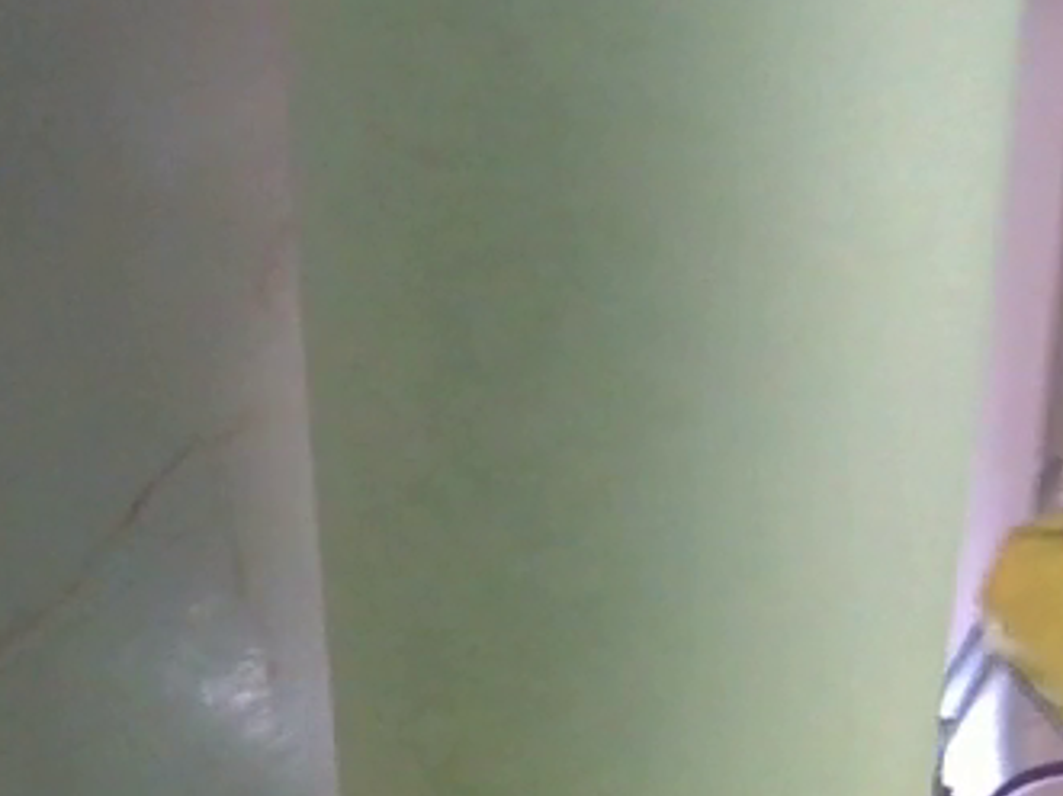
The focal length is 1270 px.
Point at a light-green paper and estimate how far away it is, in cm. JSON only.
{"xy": [656, 1], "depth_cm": 4.5}
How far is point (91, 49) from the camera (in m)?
0.132
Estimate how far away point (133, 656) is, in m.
0.153
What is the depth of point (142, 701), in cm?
15.5
